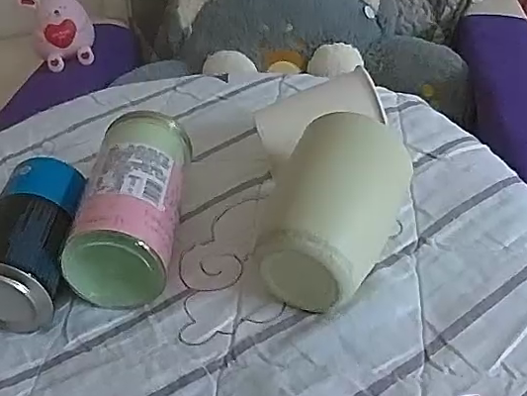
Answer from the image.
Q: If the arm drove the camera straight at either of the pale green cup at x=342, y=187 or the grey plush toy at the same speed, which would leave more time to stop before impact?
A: the grey plush toy
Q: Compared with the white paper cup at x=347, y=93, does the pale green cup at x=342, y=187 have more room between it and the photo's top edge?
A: yes
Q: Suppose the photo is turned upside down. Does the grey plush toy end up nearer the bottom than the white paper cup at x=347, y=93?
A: yes
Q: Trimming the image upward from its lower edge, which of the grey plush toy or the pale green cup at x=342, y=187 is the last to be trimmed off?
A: the grey plush toy
